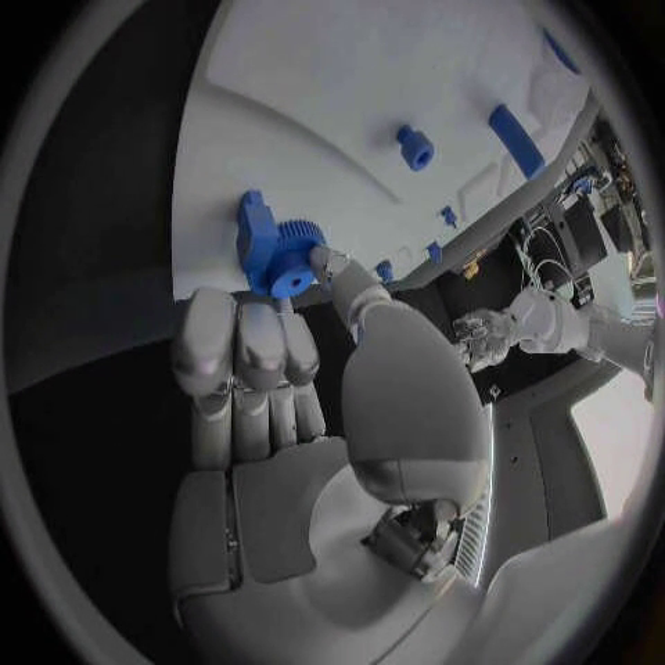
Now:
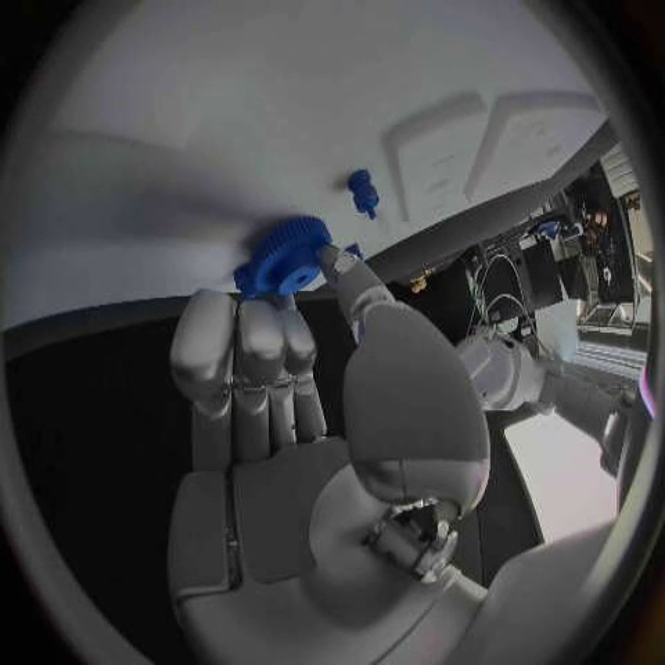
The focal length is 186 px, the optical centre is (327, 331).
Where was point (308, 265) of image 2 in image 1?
moved
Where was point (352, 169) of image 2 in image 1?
[443, 206]
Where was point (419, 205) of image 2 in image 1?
[470, 212]
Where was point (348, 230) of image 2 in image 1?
[434, 234]
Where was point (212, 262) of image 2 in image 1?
[372, 259]
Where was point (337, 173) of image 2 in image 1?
[438, 210]
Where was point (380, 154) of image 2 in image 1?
[455, 198]
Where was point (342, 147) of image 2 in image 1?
[443, 200]
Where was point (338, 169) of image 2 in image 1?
[439, 208]
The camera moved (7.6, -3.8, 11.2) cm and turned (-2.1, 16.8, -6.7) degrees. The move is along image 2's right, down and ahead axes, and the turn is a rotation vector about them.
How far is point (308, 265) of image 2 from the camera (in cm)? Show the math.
In image 1: it moved, so can't triangulate
Depth by eye ~ 11.5 cm
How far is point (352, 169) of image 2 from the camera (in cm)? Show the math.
In image 1: (443, 206)
Lens distortion: too large to triangulate
Depth by eye ~ 8.2 cm
